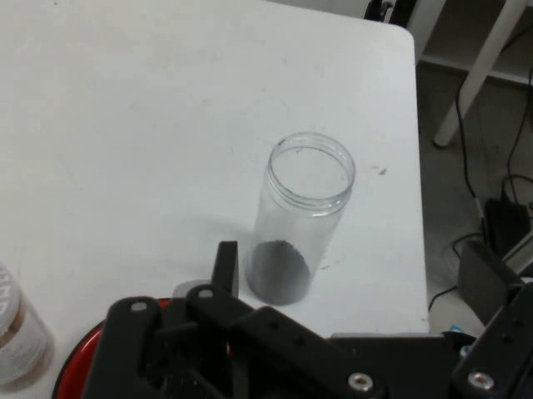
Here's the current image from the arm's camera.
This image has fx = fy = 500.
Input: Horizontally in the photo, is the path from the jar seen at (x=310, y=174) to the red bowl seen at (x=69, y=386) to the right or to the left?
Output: left
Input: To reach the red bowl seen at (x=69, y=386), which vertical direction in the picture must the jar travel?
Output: down
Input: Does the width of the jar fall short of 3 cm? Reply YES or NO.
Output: NO
